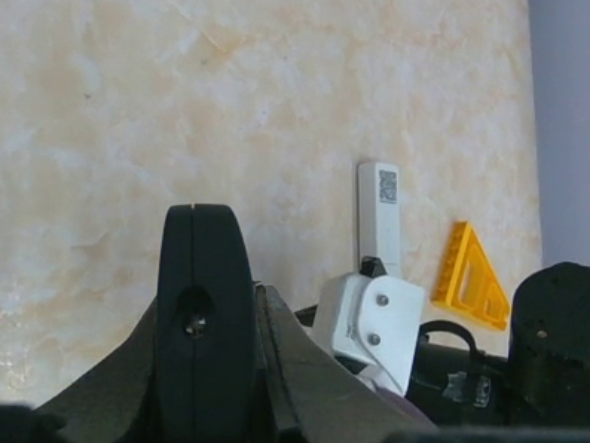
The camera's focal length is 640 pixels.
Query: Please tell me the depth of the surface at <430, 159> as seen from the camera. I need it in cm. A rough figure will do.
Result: 67 cm
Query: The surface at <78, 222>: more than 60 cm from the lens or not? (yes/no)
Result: No
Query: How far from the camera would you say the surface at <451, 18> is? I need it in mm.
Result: 721 mm
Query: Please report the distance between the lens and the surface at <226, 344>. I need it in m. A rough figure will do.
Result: 0.09 m
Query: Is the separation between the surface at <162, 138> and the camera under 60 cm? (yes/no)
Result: Yes
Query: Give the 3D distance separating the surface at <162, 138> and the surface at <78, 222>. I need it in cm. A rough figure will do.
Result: 9 cm
